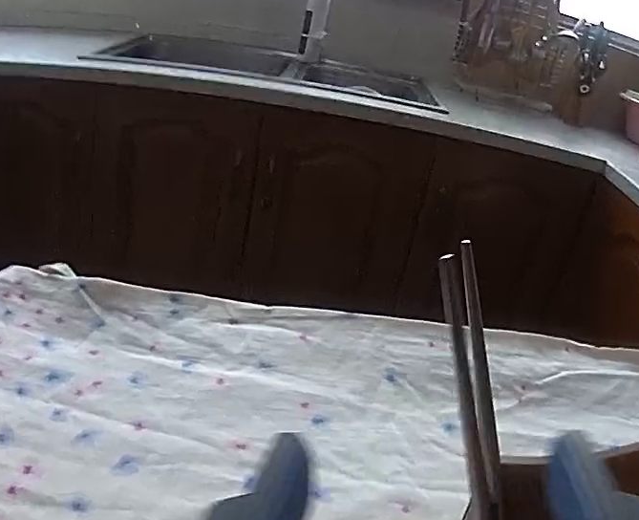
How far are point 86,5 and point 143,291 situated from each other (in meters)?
1.519

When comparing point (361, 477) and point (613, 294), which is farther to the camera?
point (613, 294)

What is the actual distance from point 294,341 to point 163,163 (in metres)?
0.825

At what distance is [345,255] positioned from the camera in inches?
49.97

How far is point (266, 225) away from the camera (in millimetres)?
1239

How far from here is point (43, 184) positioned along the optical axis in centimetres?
119.6

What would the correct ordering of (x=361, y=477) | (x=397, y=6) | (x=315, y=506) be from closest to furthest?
(x=315, y=506), (x=361, y=477), (x=397, y=6)

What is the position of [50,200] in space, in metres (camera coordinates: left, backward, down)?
(0.607, -1.213, -0.137)

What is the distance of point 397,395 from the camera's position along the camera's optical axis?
1.379 feet

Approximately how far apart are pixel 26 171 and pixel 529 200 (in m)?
1.104

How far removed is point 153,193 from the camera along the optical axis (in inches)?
47.47

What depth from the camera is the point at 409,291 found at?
1.302 meters

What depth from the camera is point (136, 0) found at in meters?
1.604

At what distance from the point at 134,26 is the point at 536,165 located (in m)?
1.245

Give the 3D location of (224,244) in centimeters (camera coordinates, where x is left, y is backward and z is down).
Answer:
(20.5, -125.8, -3.5)

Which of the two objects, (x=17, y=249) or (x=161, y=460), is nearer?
(x=161, y=460)

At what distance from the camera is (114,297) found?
0.463 m
